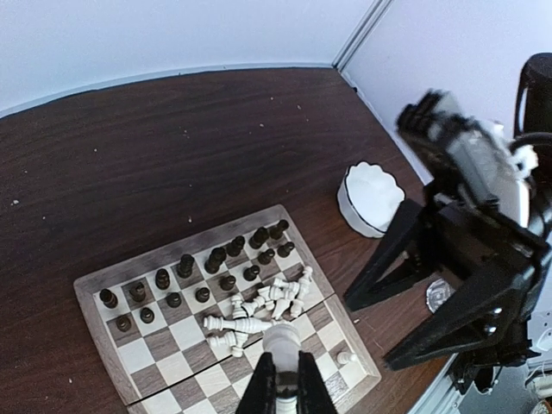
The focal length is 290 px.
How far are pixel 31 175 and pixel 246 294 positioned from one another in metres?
0.340

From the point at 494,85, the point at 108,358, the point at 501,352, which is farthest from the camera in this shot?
the point at 494,85

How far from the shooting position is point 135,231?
0.331 metres

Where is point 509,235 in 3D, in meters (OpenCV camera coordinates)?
(0.121, 0.011, 0.123)

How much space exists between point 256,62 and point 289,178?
317 mm

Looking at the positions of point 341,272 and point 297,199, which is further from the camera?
point 297,199

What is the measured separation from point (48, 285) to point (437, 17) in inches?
34.03

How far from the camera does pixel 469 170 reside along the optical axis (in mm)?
100

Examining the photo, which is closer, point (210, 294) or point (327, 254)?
point (210, 294)

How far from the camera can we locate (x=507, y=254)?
0.383 feet

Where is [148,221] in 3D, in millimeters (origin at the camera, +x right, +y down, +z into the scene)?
(-172, 7, 344)

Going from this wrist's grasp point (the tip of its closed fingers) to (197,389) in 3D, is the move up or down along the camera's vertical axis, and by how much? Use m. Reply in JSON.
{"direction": "down", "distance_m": 0.128}

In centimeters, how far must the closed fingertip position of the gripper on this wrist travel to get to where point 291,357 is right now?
0.6

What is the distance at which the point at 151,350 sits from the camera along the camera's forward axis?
258 millimetres

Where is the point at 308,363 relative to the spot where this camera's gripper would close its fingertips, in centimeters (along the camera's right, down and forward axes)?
(0.7, -0.6, -1.0)

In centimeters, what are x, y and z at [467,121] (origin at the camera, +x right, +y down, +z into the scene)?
(7.0, -3.6, 9.1)

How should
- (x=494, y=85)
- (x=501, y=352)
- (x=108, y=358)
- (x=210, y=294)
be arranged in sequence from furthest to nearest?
(x=494, y=85) → (x=501, y=352) → (x=210, y=294) → (x=108, y=358)

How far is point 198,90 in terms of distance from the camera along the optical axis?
0.479 metres

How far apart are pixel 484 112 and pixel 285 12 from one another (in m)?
0.478

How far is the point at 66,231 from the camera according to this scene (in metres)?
0.292

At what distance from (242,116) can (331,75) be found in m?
0.331

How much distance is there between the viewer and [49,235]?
27.9cm

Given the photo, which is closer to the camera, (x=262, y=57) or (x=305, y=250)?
(x=305, y=250)

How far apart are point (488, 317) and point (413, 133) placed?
0.365 ft

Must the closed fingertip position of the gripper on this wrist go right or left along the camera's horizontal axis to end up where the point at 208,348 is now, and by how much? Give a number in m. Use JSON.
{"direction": "left", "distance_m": 0.082}

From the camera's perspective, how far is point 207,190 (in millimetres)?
397

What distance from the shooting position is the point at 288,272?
14.24 inches
